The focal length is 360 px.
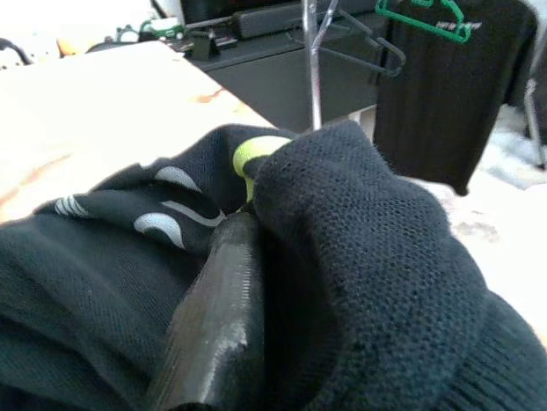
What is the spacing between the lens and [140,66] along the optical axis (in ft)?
2.132

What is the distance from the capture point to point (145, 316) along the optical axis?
0.089m

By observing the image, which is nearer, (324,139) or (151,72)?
(324,139)

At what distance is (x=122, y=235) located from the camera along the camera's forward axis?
0.110 metres

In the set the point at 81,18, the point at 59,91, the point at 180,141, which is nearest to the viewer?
the point at 180,141

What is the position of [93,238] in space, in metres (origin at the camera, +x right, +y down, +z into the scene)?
(-0.054, 0.010, 0.109)

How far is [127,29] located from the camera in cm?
121.4

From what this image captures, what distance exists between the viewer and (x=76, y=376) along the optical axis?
3.52 inches

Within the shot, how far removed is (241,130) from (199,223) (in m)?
0.032

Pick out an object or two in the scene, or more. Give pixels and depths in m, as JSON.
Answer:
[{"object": "yellow-green tag", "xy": [254, 154], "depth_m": 0.096}]

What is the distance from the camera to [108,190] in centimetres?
11.5

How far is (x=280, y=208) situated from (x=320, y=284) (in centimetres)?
1.7

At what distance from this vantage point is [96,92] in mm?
566

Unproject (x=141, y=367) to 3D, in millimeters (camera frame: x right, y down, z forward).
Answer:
(-29, 35, 77)

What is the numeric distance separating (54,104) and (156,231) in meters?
0.547

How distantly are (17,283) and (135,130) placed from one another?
39.0 cm

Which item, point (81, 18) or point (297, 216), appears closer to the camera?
point (297, 216)

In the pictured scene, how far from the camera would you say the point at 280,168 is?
7.2 cm
